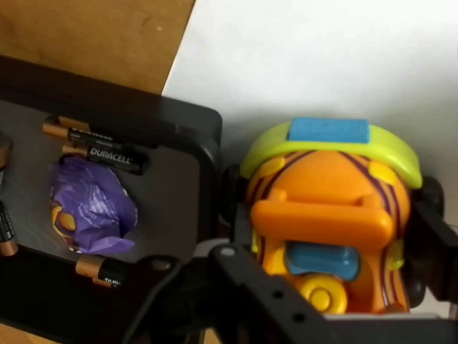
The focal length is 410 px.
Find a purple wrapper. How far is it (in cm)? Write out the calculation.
Pixel: (93, 207)
Edge pixels: (93, 163), (93, 253)
Apparent span = 253 − 163 = 90 px
Real span ≈ 4.7 cm
Distance from the camera = focal length × real span / apparent span = 410 × 4.7 / 90 = 21.4 cm
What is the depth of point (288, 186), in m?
0.15
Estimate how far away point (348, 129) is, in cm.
16.0
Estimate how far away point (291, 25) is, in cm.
16.1
